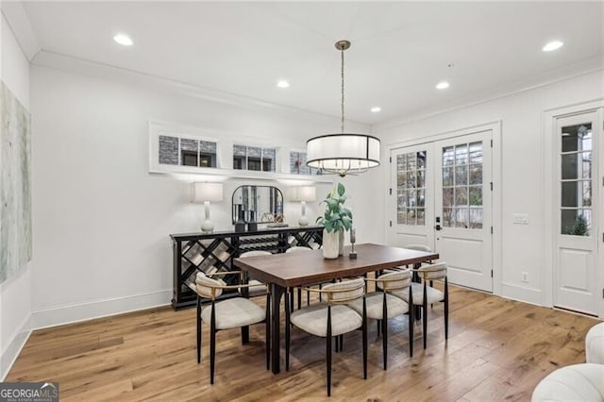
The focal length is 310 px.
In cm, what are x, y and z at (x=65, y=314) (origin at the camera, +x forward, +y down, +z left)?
(336, 124, 258)

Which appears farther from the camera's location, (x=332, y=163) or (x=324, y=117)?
(x=324, y=117)

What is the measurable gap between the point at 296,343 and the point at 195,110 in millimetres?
3244

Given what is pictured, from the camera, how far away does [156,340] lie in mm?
2961

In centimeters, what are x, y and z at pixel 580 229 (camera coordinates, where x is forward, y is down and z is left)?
(359, 34, -325)

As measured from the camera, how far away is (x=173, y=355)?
2668 mm

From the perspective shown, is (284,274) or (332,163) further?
(332,163)

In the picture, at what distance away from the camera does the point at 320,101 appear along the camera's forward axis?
15.7 feet

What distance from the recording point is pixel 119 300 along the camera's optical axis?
3656 millimetres

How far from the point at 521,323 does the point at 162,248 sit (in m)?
4.28

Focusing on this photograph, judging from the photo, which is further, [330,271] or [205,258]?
[205,258]

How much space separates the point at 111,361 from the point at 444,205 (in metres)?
4.75

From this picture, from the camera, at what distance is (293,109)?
509 cm

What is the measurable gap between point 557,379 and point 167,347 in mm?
2833

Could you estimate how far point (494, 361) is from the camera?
254 cm

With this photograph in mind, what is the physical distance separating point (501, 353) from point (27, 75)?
5.26 metres

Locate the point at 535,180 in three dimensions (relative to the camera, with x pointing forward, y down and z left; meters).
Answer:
(3.91, -0.26, -2.97)

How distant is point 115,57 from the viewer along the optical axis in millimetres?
3301

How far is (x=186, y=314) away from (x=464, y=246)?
4.04 m

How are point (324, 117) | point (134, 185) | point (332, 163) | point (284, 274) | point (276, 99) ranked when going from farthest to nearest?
point (324, 117) → point (276, 99) → point (134, 185) → point (332, 163) → point (284, 274)

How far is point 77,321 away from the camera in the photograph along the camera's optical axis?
341 centimetres

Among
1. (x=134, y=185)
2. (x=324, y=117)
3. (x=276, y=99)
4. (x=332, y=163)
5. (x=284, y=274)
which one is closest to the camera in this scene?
(x=284, y=274)

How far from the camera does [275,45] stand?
3064 mm
